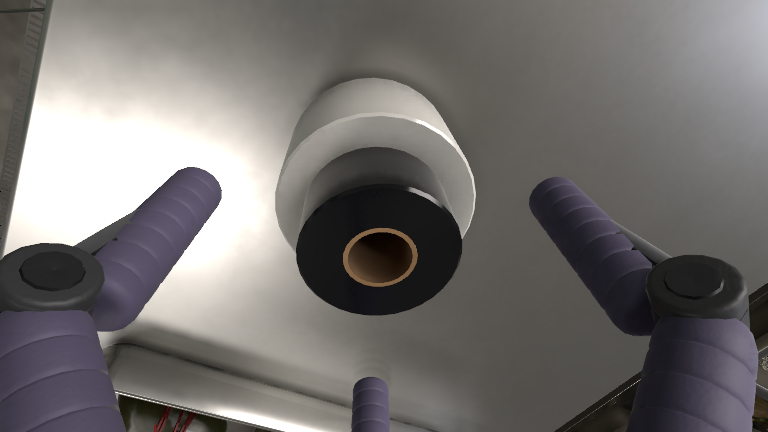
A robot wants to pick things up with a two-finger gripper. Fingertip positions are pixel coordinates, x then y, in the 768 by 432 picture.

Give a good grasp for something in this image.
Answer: [[264, 208], [494, 181]]

